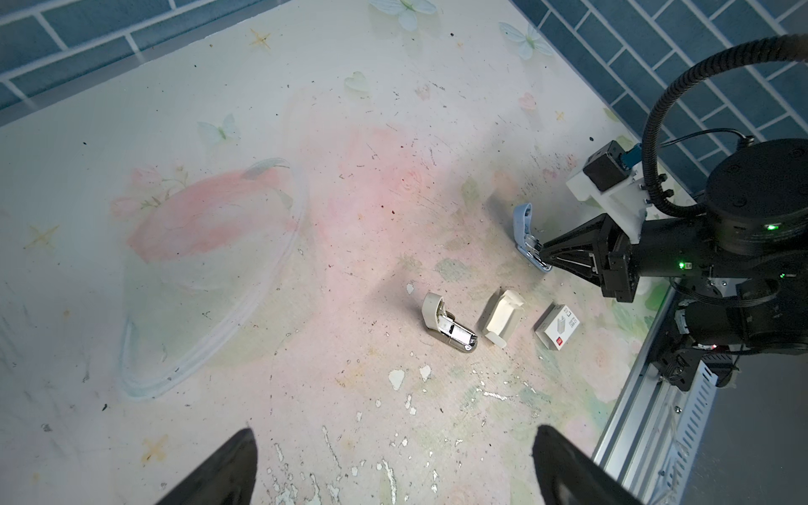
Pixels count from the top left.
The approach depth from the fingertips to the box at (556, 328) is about 9.4 in.
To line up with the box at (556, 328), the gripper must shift right.
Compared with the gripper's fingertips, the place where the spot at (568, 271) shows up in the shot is higher.
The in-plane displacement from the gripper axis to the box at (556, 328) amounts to 8.6 in right and 5.5 in down.
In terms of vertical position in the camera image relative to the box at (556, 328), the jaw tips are further down.
